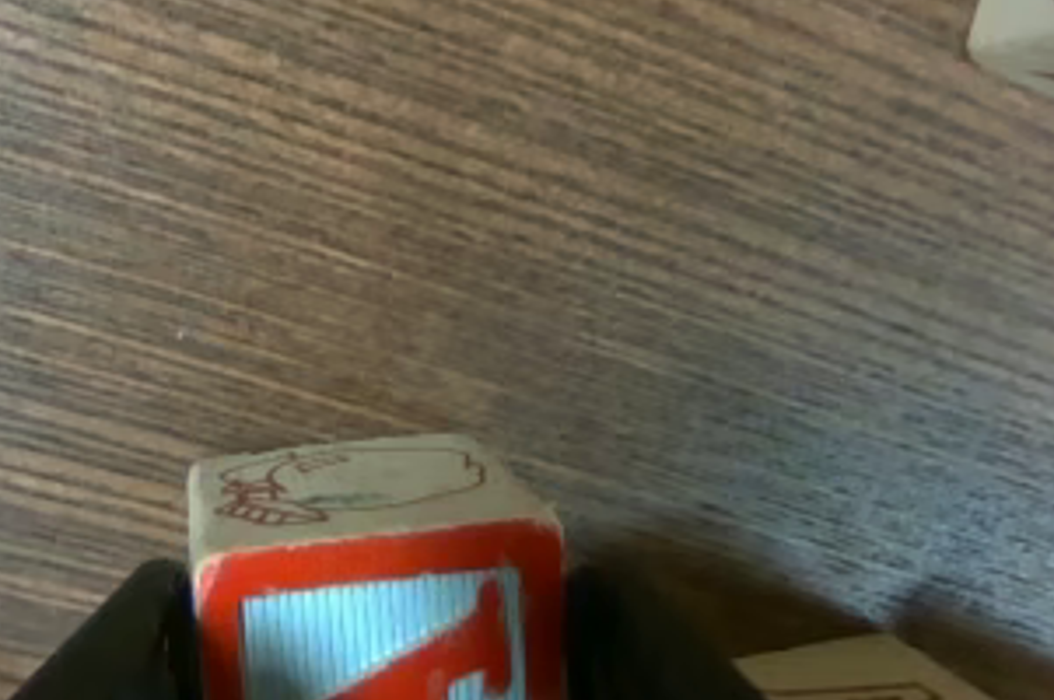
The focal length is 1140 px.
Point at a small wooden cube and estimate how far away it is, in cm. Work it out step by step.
Position in the image: (372, 547)
Edges: (202, 650), (562, 636)
Apparent size = sqrt((562 - 202)**2 + (650 - 636)**2) = 360 px
Real size ~ 2.7 cm
Depth = focal length * real size / apparent size = 1140 * 2.7 / 360 = 8.6 cm
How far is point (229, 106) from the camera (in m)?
0.122
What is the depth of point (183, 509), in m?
0.121
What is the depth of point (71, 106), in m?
0.119
